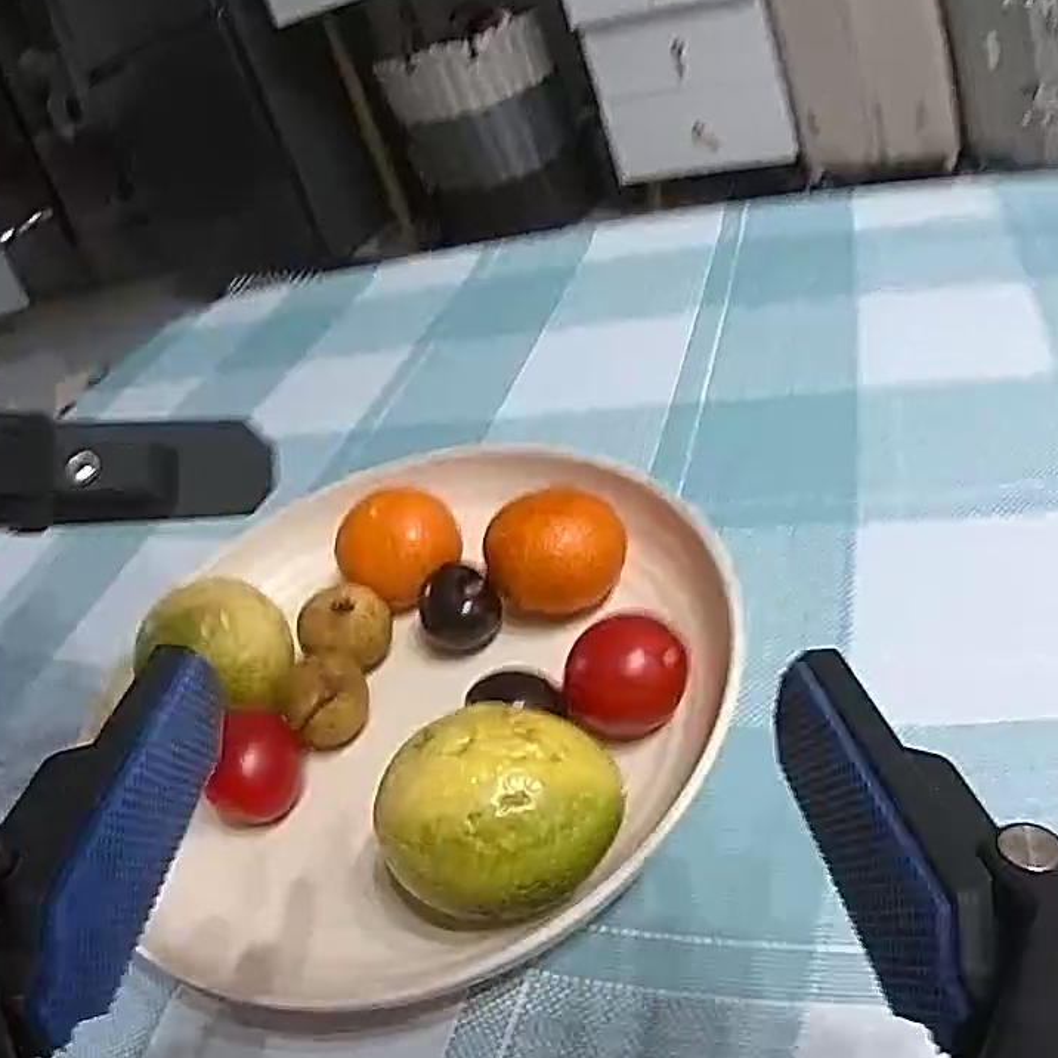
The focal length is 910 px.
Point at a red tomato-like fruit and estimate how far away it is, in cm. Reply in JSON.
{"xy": [622, 678], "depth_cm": 21.2}
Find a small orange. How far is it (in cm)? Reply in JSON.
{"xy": [557, 545], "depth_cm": 25.1}
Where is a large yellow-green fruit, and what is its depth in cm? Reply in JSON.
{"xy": [500, 806], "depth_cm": 17.0}
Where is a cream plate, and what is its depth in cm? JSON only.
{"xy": [271, 918], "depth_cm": 20.7}
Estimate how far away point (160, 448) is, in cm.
15.8
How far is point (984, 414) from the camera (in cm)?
28.7
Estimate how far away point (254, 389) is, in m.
0.50
